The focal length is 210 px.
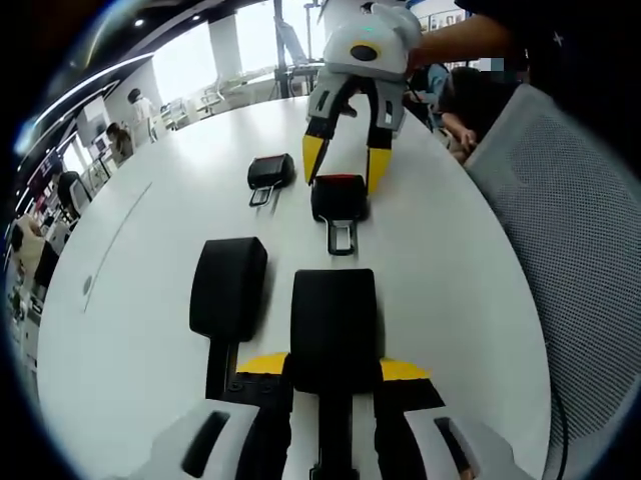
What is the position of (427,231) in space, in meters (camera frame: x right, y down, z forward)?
(0.090, -0.023, 0.186)

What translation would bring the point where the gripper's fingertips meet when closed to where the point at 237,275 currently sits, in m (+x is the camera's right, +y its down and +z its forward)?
(-0.067, -0.045, 0.016)

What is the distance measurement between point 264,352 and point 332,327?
0.060m

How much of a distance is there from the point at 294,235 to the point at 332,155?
150 millimetres

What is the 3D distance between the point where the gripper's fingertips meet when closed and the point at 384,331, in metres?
0.039

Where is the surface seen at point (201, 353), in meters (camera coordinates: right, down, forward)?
(-0.100, 0.075, 0.128)

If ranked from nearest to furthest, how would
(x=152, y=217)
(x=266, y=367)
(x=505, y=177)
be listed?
(x=266, y=367), (x=505, y=177), (x=152, y=217)

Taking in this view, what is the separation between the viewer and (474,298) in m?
0.144

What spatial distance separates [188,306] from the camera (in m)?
0.150

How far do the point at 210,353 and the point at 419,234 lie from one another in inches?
7.82

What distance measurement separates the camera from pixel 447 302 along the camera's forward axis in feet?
0.476

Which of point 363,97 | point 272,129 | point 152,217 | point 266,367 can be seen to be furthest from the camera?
point 363,97

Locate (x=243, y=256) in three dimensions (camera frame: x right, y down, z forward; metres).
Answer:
(-0.061, 0.000, 0.139)

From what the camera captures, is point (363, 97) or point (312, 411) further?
point (363, 97)

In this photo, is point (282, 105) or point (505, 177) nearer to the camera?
point (505, 177)

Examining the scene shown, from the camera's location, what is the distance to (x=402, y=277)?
0.160 meters

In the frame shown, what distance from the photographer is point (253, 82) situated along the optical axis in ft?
4.428

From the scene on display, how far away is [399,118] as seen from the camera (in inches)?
6.74

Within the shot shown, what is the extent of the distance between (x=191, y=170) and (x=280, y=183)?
0.210 m

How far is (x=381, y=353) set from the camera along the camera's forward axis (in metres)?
0.128

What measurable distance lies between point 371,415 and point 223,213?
235mm

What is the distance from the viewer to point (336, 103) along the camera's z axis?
173 millimetres

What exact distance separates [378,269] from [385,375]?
93mm

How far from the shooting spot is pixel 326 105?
0.567ft

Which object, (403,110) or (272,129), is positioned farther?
(272,129)

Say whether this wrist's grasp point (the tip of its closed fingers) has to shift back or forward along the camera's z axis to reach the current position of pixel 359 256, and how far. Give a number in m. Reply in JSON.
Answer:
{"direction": "forward", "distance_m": 0.057}

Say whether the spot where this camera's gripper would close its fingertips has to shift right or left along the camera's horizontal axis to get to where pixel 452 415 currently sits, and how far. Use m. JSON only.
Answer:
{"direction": "right", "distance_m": 0.036}
